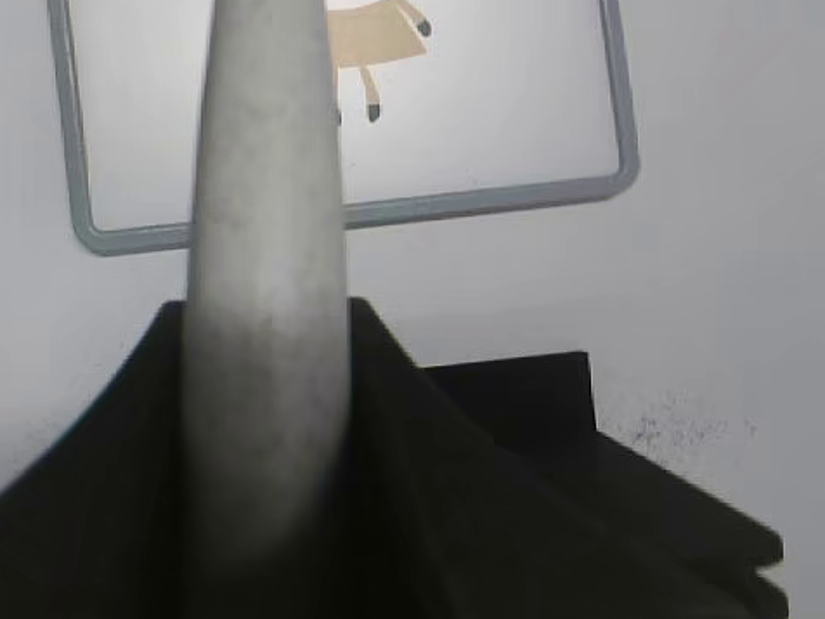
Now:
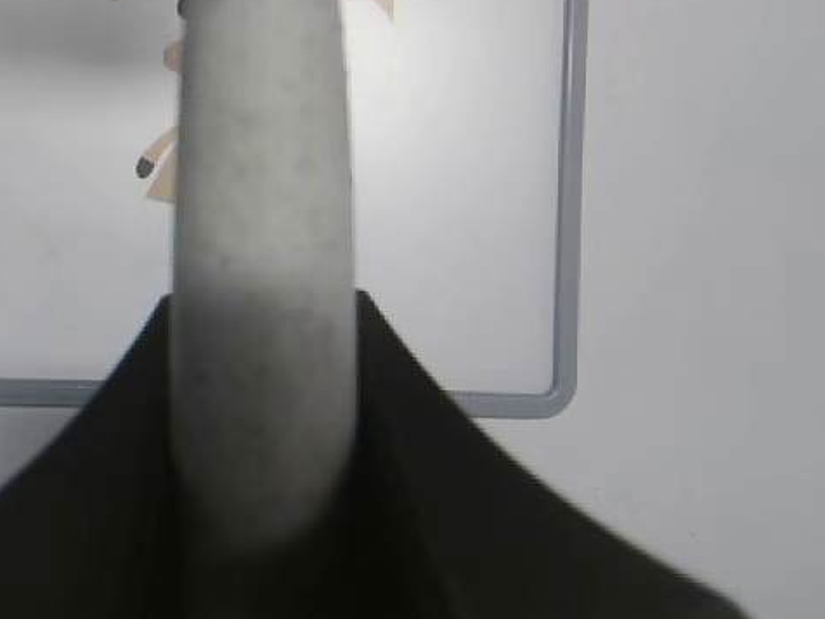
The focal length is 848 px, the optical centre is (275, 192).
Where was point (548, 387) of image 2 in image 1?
[616, 168]
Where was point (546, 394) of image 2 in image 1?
[615, 174]
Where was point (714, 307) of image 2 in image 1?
[742, 81]
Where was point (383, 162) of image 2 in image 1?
[451, 8]
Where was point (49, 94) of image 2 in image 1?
[182, 0]
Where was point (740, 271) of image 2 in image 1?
[759, 48]
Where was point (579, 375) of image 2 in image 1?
[638, 154]
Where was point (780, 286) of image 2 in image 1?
[795, 56]
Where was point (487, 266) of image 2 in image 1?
[549, 77]
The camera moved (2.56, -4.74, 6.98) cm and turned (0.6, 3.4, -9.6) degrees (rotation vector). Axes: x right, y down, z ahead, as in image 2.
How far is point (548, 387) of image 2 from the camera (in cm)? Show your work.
Same point in image 1: (616, 168)
Lens distortion: small
With the camera's turn undone = (616, 168) rotated by (-0.6, -3.4, 9.6) degrees = (558, 229)
Shift in y = 229 − 387 = -158 px
Pixels from centre = 229 − 192 = 37 px
Depth = (focal length × move down − pixels from centre × move ahead) / shift = (848 × (-4.74) − 37 × 6.98) / (-158) = (-4019.52 − 258.26) / (-158) = -4277.78 / (-158) = 27.1 cm
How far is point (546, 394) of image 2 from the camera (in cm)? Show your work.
Same point in image 1: (615, 174)
Lens distortion: small
With the camera's turn undone = (615, 174) rotated by (-0.6, -3.4, 9.6) degrees = (556, 235)
Shift in y = 235 − 394 = -159 px
Pixels from centre = 235 − 192 = 43 px
Depth = (focal length × move down − pixels from centre × move ahead) / shift = (848 × (-4.74) − 43 × 6.98) / (-159) = (-4019.52 − 300.14) / (-159) = -4319.66 / (-159) = 27.2 cm
